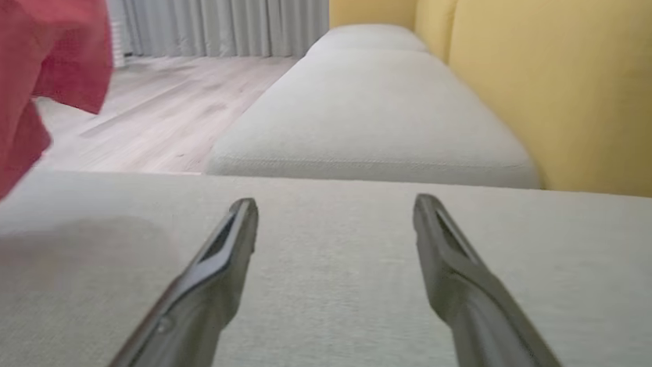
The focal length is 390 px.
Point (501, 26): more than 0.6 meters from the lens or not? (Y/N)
Y
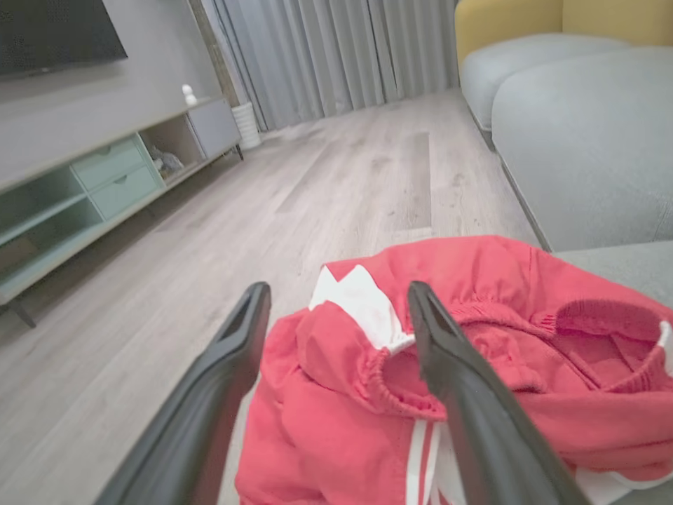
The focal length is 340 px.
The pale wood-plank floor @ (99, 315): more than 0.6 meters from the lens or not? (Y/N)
Y
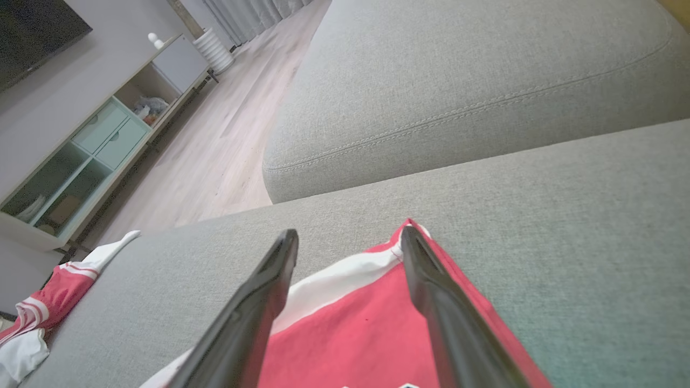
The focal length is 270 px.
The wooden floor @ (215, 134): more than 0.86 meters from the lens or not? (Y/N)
Y
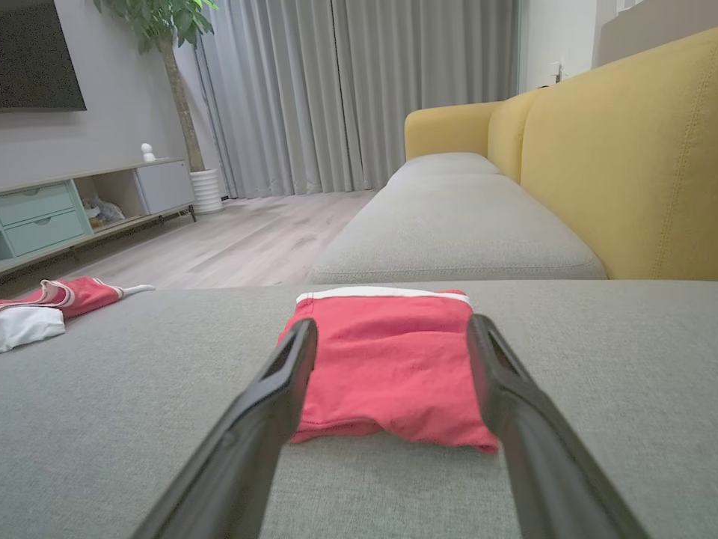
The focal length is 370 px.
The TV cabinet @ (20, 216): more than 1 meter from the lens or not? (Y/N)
Y
